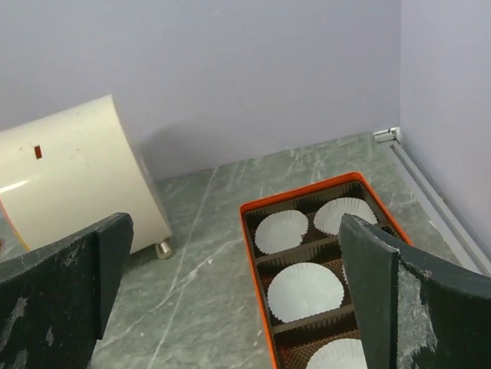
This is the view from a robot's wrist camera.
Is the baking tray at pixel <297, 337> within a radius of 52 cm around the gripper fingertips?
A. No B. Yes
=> B. Yes
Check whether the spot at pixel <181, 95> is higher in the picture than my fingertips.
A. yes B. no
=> A. yes
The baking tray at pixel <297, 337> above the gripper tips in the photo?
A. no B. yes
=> A. no
